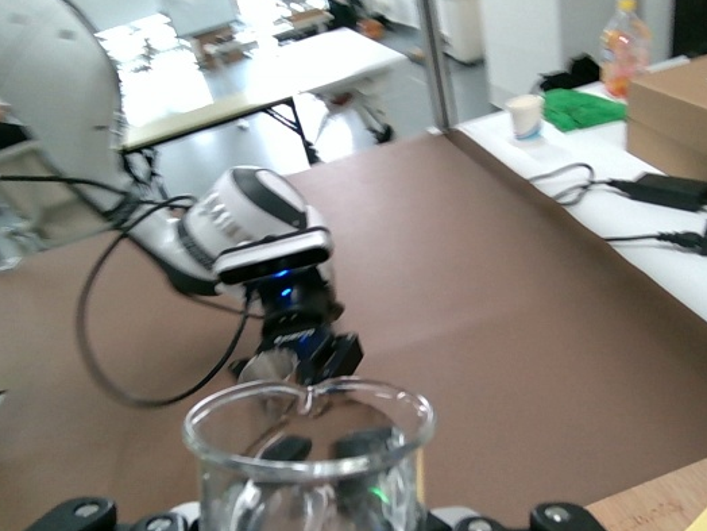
Pick the nearer of the spot at pixel (300, 283) and the tumbler at (309, 496). Tell me briefly.

The tumbler at (309, 496).

Going by depth from the camera, is the spot at pixel (207, 349) the nearer one relative to the spot at pixel (100, 273)? Yes or no?

Yes

